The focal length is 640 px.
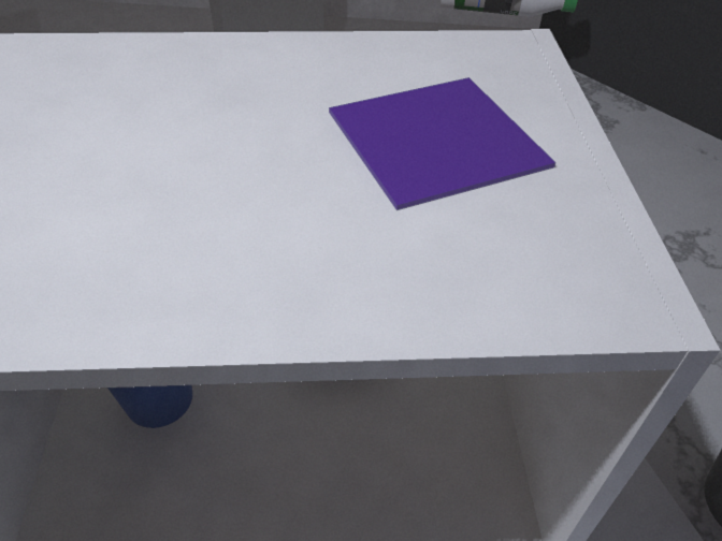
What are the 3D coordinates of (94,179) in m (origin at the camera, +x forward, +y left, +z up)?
(0.293, 0.121, 0.041)

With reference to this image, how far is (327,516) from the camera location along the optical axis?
0.411 metres

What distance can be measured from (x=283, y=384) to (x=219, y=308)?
0.810 ft

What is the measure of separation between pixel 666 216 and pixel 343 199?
1.528ft

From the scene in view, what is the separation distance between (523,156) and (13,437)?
34.4 centimetres

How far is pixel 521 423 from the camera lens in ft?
1.449

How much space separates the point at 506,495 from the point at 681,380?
0.208m

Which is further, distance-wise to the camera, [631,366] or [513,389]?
[513,389]

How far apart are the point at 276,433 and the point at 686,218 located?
0.451 m

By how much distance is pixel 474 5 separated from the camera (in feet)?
2.330

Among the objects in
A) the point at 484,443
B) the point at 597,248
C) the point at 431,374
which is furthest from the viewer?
the point at 484,443

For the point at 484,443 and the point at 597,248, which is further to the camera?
the point at 484,443

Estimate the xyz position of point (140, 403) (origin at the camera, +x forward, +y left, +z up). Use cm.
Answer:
(42.1, 14.4, -8.7)

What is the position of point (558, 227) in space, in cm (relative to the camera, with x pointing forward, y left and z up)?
(27.6, -8.5, 1.9)

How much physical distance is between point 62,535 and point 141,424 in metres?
0.082

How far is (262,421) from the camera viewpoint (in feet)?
1.500

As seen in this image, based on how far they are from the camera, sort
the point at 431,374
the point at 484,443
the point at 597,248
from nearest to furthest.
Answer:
1. the point at 431,374
2. the point at 597,248
3. the point at 484,443

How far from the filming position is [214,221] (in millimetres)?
275

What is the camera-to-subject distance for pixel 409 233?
0.893ft

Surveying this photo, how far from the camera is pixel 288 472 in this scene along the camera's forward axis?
0.431 meters

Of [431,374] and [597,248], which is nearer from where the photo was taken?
[431,374]

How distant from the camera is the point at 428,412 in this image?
46.4 centimetres

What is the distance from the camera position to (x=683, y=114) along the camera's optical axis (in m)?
0.744
